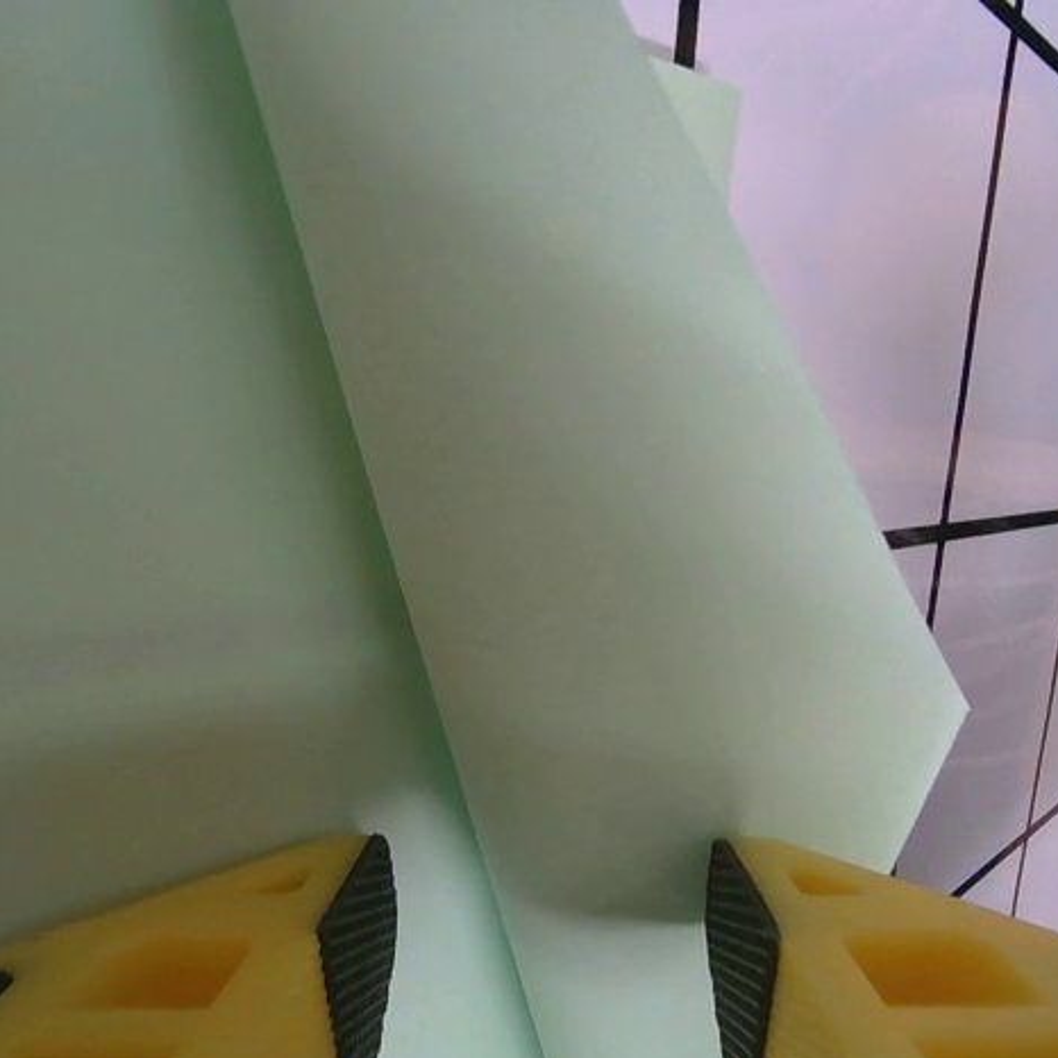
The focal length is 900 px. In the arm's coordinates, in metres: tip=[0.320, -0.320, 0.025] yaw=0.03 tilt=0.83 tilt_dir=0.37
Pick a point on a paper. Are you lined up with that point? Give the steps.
Paper: at (675, 645)
Where the gripper would land if lowered vertically: (503, 850)
Offset right in the image ~ 0.018 m
Offset up in the image ~ 0.021 m
Image right, in the arm's axes = (cos(yaw), sin(yaw)) = (cos(0.03), sin(0.03)) = (1.000, 0.030)
Image up, in the arm's axes = (-sin(yaw), cos(yaw)) = (-0.030, 1.000)
Move = offset right * image right + offset up * image up = 0.018 * (1.000, 0.030) + 0.021 * (-0.030, 1.000) = (0.017, 0.022) m
Target = tip + move = (0.320, -0.320) + (0.017, 0.022) = (0.337, -0.298) m
Length of the move = sqrt(0.017**2 + 0.022**2) = 0.028 m
Lined up (within 0.02 m)? 0.028 >= 0.02, so no
